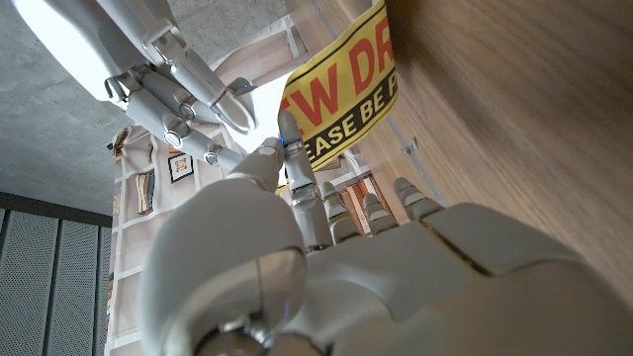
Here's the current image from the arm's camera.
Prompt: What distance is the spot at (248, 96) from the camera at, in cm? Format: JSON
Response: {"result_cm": 16.2}

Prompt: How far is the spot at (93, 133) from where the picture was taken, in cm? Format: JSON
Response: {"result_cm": 98.6}

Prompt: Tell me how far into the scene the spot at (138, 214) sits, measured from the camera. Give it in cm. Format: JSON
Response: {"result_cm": 77.1}

